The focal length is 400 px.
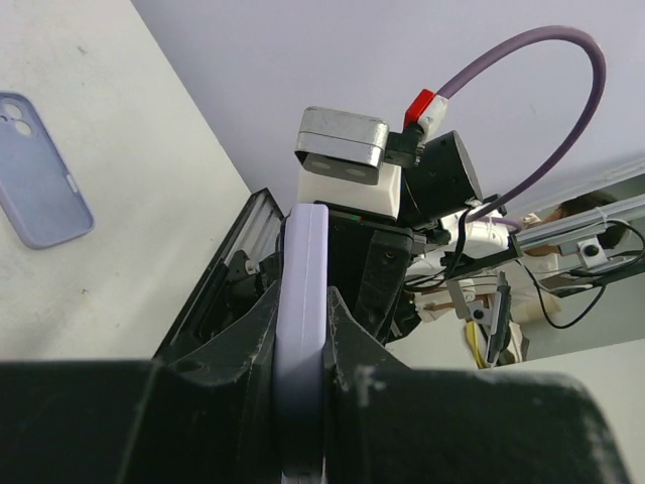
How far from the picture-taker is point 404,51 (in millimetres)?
686

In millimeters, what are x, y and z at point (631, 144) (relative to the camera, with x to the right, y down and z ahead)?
(602, -197, 757)

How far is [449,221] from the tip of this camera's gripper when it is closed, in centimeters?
28.3

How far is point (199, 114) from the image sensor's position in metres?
0.707

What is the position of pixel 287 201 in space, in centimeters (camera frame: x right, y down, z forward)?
(-7.1, -9.9, 86.9)

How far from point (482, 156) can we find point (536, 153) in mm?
105

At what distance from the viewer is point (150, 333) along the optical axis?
0.456m

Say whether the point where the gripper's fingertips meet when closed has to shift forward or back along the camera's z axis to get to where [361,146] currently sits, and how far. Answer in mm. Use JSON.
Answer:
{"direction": "forward", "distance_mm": 39}

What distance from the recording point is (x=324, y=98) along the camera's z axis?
73.7cm

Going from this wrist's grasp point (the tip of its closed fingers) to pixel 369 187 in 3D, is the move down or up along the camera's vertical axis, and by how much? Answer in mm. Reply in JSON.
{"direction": "up", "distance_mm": 50}

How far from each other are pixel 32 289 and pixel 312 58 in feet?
1.849

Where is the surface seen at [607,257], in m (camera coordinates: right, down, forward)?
(0.528, 0.020, 0.721)

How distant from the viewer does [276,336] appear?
0.095 meters

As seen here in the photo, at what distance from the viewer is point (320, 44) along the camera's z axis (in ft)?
2.242

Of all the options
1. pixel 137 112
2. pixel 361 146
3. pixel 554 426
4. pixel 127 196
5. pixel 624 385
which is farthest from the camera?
pixel 624 385

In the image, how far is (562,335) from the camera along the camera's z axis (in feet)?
8.347

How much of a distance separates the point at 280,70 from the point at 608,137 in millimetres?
635

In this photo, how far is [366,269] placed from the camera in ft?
0.706

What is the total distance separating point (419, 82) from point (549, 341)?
2433mm

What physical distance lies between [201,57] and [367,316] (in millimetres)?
656

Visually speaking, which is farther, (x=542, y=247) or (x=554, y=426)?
(x=542, y=247)

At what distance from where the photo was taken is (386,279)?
8.41 inches

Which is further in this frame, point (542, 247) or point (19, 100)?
point (542, 247)

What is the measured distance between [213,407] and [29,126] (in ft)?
1.535

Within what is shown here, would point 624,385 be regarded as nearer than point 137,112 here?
No

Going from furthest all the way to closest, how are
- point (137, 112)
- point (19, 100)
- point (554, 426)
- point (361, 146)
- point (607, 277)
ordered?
point (607, 277) > point (137, 112) > point (19, 100) > point (361, 146) > point (554, 426)

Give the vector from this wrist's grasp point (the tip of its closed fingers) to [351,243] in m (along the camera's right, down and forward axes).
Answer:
(0.022, -0.019, 0.074)
